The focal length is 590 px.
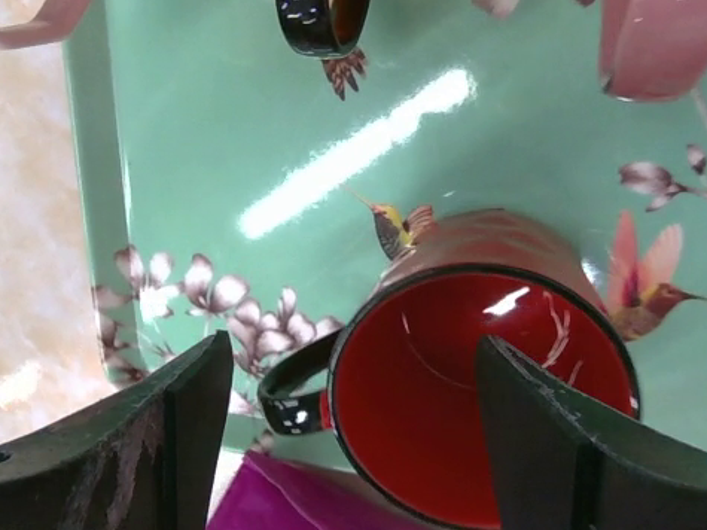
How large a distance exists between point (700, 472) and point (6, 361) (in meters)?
0.353

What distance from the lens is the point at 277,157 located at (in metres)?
0.250

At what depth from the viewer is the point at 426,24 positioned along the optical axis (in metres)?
0.219

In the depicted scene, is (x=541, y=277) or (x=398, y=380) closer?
(x=541, y=277)

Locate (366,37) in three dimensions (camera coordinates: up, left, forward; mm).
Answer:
(88, -5, 226)

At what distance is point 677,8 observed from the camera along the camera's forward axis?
105 mm

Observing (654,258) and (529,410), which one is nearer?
(529,410)

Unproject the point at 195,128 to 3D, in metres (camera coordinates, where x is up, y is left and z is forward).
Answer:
(0.059, 0.069, 0.256)

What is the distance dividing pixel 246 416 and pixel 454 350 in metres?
0.116

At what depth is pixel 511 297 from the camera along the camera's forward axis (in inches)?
9.18

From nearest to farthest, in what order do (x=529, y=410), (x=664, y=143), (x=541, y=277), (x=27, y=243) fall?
(x=529, y=410) → (x=541, y=277) → (x=664, y=143) → (x=27, y=243)

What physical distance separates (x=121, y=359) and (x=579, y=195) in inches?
8.91

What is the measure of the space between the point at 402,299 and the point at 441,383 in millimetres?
40

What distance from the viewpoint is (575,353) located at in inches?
8.78

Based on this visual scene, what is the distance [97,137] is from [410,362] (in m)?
0.169

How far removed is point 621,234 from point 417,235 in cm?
8.0

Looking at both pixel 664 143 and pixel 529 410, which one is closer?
pixel 529 410

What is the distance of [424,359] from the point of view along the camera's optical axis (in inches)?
9.71

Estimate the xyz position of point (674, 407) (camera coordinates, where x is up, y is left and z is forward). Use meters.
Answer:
(-0.060, -0.135, 0.240)

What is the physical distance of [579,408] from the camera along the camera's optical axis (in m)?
0.095

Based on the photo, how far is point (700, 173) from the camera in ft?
0.692

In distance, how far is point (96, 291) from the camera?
0.905 feet

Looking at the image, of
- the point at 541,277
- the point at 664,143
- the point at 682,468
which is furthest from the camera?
the point at 664,143
